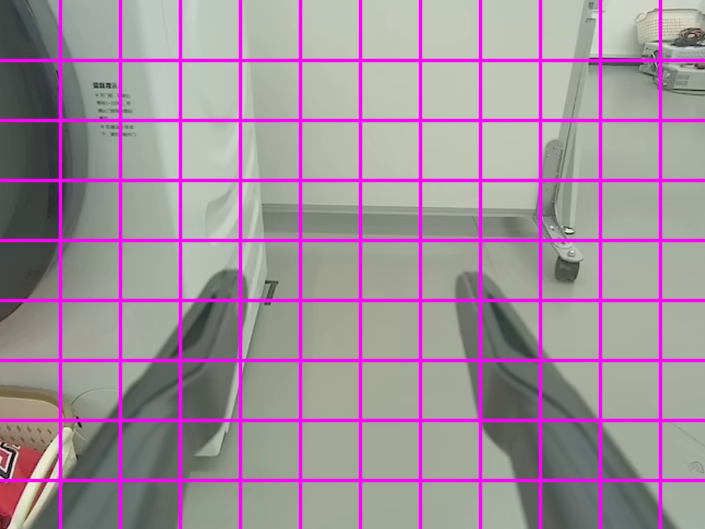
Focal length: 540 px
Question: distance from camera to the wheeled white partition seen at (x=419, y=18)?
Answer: Approximately 88.0 cm

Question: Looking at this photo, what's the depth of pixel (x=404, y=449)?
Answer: Approximately 65.3 cm

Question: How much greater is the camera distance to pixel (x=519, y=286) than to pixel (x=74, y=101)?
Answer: Approximately 59.0 cm

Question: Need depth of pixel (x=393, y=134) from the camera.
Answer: Approximately 99.9 cm

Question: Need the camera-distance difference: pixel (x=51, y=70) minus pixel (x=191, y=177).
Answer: Approximately -11.7 cm

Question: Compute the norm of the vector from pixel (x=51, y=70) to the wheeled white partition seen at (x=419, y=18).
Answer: Approximately 67.7 cm

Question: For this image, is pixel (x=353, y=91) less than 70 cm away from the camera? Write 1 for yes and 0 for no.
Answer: 0

